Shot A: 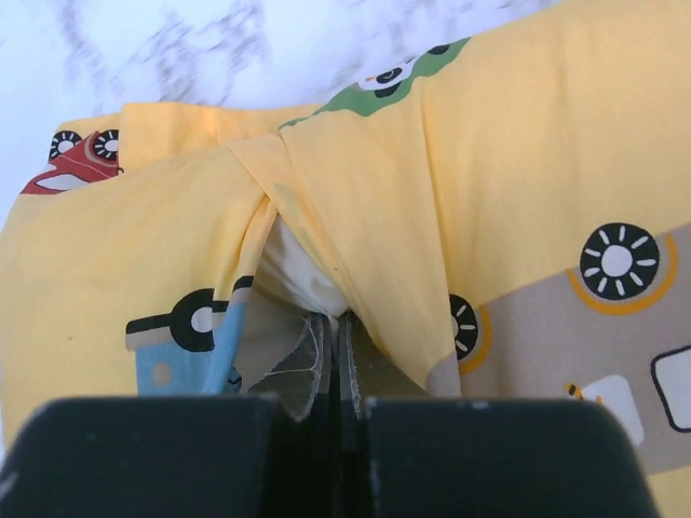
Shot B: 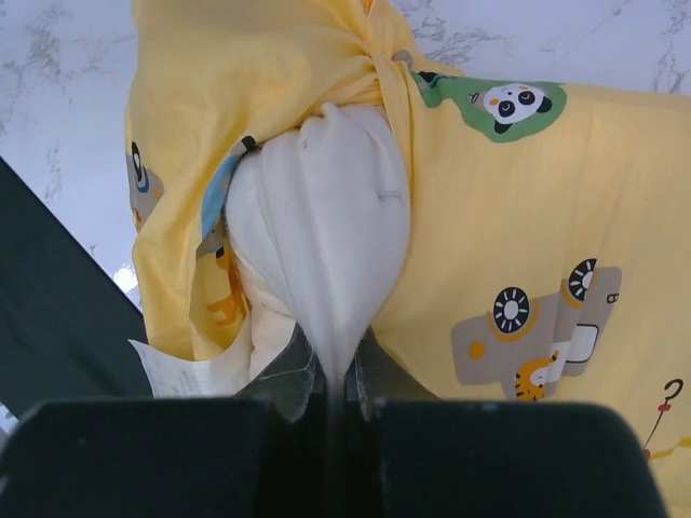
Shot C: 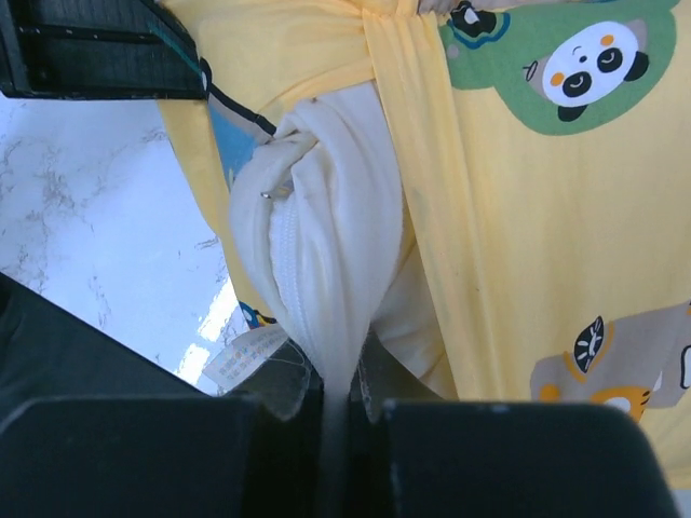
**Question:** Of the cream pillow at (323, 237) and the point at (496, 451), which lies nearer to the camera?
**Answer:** The point at (496, 451).

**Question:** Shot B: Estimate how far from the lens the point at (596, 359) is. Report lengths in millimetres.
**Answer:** 189 mm.

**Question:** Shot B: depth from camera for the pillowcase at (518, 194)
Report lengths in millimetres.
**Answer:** 170 mm.

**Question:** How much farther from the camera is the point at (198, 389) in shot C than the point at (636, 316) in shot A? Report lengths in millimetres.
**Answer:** 184 mm.

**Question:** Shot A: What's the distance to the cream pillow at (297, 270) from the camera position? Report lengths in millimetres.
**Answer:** 127 mm.

